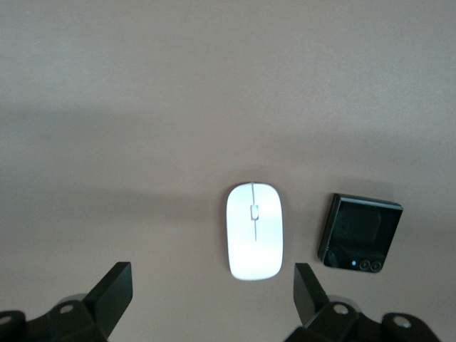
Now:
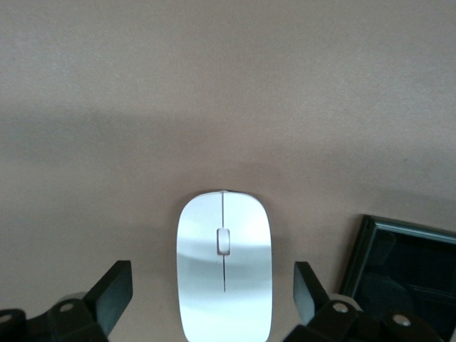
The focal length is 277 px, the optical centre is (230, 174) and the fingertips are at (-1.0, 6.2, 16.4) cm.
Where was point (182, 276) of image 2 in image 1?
[231, 232]
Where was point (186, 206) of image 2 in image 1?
[231, 193]
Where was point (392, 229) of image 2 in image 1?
[350, 201]
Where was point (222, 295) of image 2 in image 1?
[254, 243]
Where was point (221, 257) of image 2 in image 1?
[253, 221]
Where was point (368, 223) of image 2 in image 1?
[336, 198]
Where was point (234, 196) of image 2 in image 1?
[259, 186]
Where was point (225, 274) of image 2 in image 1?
[256, 230]
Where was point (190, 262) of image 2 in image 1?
[235, 225]
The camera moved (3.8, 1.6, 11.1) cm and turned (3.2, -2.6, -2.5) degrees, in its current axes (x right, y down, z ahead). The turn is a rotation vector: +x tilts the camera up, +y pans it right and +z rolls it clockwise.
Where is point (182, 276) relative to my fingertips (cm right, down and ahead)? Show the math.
Match in image 1: (231, 232)
Lens distortion: small
Without the rotation = (231, 232) rotated by (-3.2, 2.6, 2.5) degrees = (241, 249)
Shift in x = 241 - 182 = 59 px
Pixels from centre = 241 - 230 = 11 px
Depth = (focal length * move right - pixels from centre * move ahead) / shift = (277 * 3.8 - 11 * 11.1) / 59 = (1052.6 - 122.1) / 59 = 930.5 / 59 = 15.8 cm
Right of the camera = (x - centre x) * depth / focal length = (182 - 230) * 15.8 / 277 = -2.7 cm
Down from the camera = (y - centre y) * depth / focal length = (276 - 174) * 15.8 / 277 = 5.8 cm
From the fingertips = (right, down, depth) - fingertips = (-2.7, 5.8, 15.8) - (-1.0, 6.2, 16.4) = (-1.7, -0.4, -0.6) cm
If I closed now, would that point be between the fingertips? yes
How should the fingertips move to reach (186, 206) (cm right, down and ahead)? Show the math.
Match in image 1: (231, 193)
Lens distortion: small
Without the rotation = (231, 193) rotated by (-3.2, 2.6, 2.5) degrees = (242, 209)
Shift in x = 242 - 186 = 56 px
Pixels from centre = 242 - 230 = 12 px
Depth = (focal length * move right - pixels from centre * move ahead) / shift = (277 * 3.8 - 12 * 11.1) / 56 = (1052.6 - 133.2) / 56 = 919.4 / 56 = 16.4 cm
Right of the camera = (x - centre x) * depth / focal length = (186 - 230) * 16.4 / 277 = -2.6 cm
Down from the camera = (y - centre y) * depth / focal length = (206 - 174) * 16.4 / 277 = 1.9 cm
From the fingertips = (right, down, depth) - fingertips = (-2.6, 1.9, 16.4) - (-1.0, 6.2, 16.4) = (-1.6, -4.3, 0.0) cm
If I closed now, would that point be between the fingertips? no
